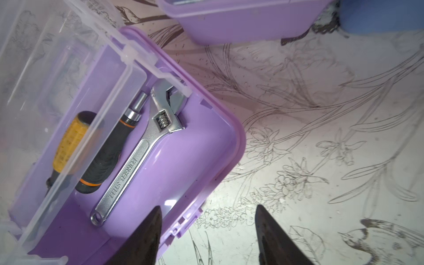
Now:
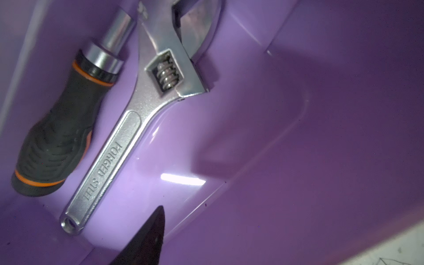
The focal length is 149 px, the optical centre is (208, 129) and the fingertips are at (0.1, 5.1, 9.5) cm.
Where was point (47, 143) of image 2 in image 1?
[100, 159]
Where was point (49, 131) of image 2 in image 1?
[102, 153]
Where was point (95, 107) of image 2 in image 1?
[124, 140]
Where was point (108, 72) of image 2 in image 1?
[134, 120]
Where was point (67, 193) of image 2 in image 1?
[97, 195]
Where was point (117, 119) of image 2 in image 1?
[135, 145]
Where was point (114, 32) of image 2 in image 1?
[138, 102]
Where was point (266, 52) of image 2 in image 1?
[211, 110]
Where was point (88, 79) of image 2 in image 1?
[124, 124]
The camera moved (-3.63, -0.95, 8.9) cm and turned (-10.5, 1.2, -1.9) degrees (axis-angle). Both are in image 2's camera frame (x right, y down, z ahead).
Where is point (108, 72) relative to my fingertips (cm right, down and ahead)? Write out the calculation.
Same point in image 1: (134, 120)
Lens distortion: small, but non-square pixels can throw off triangulation
Depth ≈ 9.8 cm
Right of the camera ≈ -6.6 cm
Down from the camera ≈ -3.5 cm
Offset = (right, down, depth) - fingertips = (-6.6, -3.5, 9.8) - (0.1, 5.1, 9.5) = (-6.7, -8.6, 0.3) cm
Between the fingers? no
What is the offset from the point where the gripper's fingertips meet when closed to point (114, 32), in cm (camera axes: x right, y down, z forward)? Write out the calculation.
Same point in image 1: (138, 102)
Lens distortion: small, but non-square pixels can throw off triangulation
Depth ≈ 9.4 cm
Right of the camera ≈ -5.9 cm
Down from the camera ≈ -5.7 cm
Offset = (right, down, depth) - fingertips = (-5.9, -5.7, 9.4) - (0.1, 5.1, 9.5) = (-6.0, -10.8, -0.1) cm
Between the fingers? no
